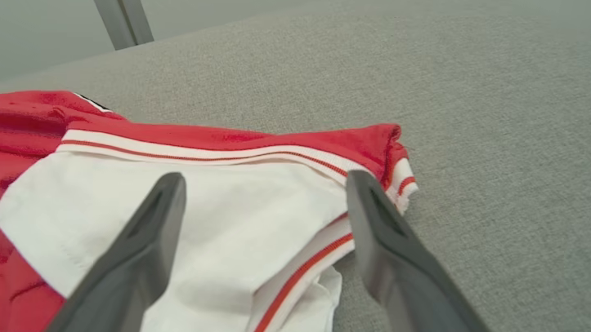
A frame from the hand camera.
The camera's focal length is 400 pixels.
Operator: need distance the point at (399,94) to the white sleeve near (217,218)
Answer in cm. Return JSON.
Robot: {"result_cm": 17.1}
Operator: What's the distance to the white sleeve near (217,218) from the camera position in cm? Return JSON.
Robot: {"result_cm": 16.4}
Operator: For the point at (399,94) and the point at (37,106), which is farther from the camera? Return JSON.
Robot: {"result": "point at (399,94)"}
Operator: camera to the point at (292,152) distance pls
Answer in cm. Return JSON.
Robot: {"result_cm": 18.8}
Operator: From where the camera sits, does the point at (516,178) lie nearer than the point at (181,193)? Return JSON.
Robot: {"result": false}
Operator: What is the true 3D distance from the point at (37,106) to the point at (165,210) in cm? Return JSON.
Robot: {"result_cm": 18.4}
